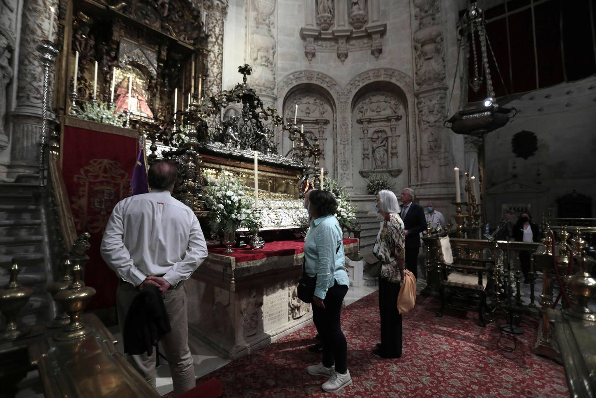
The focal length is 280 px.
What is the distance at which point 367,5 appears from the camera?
1072 cm

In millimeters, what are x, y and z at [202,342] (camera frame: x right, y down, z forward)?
(-1138, 1714, 3307)

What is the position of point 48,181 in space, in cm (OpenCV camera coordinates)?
(-328, -22, 364)

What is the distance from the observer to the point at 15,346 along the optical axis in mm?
1048

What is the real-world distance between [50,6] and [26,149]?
106 inches

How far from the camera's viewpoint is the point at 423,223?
14.2 feet

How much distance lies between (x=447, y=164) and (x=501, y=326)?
6.41 meters

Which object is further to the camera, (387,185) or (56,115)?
(387,185)

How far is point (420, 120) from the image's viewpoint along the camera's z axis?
9.62m

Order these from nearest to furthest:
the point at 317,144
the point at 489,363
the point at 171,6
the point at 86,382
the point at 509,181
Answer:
the point at 86,382 → the point at 489,363 → the point at 317,144 → the point at 171,6 → the point at 509,181

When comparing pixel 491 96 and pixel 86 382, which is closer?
pixel 86 382

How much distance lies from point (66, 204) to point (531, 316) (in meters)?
6.48

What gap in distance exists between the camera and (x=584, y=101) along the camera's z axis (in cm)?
1197

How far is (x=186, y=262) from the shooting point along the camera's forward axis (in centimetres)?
188

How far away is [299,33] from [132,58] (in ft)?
20.7

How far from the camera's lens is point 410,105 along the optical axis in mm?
9969

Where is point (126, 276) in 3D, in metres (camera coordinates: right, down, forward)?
(-1.07, 0.48, 1.72)

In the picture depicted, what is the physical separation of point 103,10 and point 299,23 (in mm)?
6720

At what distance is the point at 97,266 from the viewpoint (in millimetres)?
3719

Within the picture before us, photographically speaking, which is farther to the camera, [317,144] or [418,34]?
[418,34]

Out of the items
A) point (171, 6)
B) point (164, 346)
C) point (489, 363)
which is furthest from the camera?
point (171, 6)

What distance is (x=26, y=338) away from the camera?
3.59 ft

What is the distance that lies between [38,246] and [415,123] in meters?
10.4
